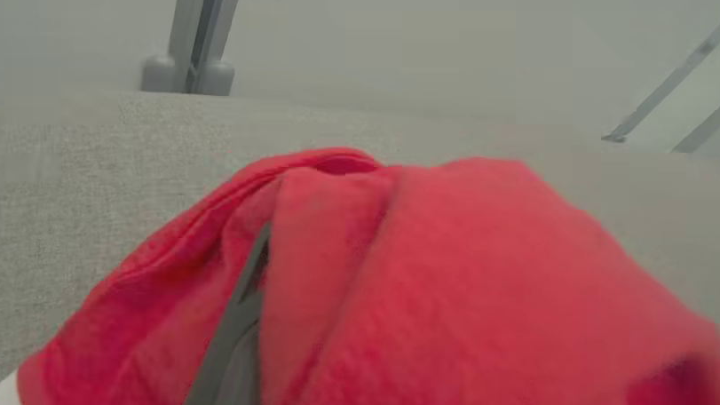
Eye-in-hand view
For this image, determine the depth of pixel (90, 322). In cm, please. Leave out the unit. 10.6
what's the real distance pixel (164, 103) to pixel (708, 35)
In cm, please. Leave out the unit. 116.7
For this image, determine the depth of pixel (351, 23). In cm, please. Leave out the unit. 65.6
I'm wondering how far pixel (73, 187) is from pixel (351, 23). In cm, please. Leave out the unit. 56.1
